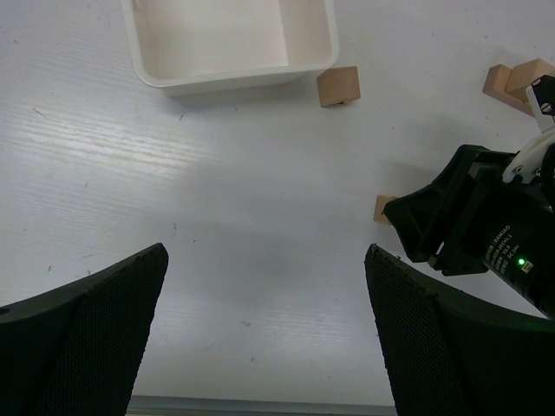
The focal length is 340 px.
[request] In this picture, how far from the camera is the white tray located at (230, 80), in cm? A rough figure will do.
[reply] About 24 centimeters from the camera.
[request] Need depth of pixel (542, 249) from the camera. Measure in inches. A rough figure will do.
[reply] Roughly 8 inches.
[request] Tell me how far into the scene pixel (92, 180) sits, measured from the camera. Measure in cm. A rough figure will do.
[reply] Somewhere near 30 centimeters.
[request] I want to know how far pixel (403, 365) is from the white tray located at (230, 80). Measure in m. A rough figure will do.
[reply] I'd say 0.21 meters.
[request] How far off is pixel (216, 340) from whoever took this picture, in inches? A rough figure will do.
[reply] Depth: 13 inches.
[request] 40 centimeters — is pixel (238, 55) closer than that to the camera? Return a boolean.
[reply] true
